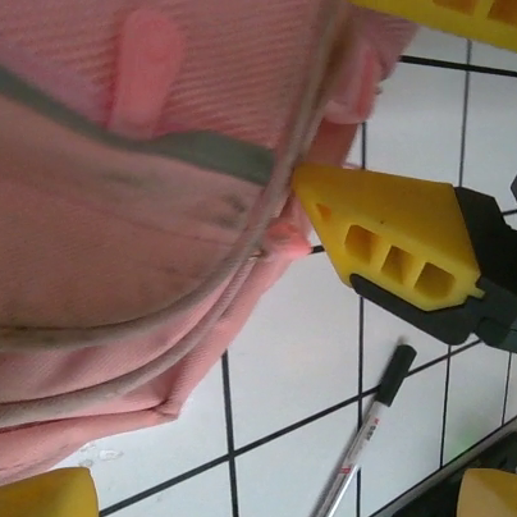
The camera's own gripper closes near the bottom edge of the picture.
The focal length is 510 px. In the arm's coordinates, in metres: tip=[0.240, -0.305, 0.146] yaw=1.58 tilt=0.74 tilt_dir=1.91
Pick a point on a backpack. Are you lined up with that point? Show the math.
Backpack: pixel (151, 156)
Where the gripper would land if it went straight down: (44, 332)
Error right in the image ~ 0.008 m
Error up in the image ~ 0.062 m
Image right, in the arm's axes = (cos(yaw), sin(yaw)) = (cos(1.58), sin(1.58)) = (-0.009, 1.000)
Image up, in the arm's axes = (-sin(yaw), cos(yaw)) = (-1.000, -0.009)
Move = error right * image right + error up * image up = 0.008 * (-0.009, 1.000) + 0.062 * (-1.000, -0.009) = (-0.062, 0.007) m
Target = tip + move = (0.240, -0.305) + (-0.062, 0.007) = (0.178, -0.298) m
Length of the move = sqrt((-0.062)**2 + 0.007**2) = 0.062 m
Lined up (within 0.02 m)? 0.062 >= 0.02, so no
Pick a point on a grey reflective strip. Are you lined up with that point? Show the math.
Grey reflective strip: pixel (209, 143)
Where the gripper would land if it went straight down: (44, 332)
Error right in the image ~ 0.023 m
Error up in the image ~ 0.065 m
Image right, in the arm's axes = (cos(yaw), sin(yaw)) = (cos(1.58), sin(1.58)) = (-0.009, 1.000)
Image up, in the arm's axes = (-sin(yaw), cos(yaw)) = (-1.000, -0.009)
Move = error right * image right + error up * image up = 0.023 * (-0.009, 1.000) + 0.065 * (-1.000, -0.009) = (-0.065, 0.022) m
Target = tip + move = (0.240, -0.305) + (-0.065, 0.022) = (0.175, -0.283) m
Length of the move = sqrt((-0.065)**2 + 0.022**2) = 0.069 m
Lined up (within 0.02 m)? 0.069 >= 0.02, so no
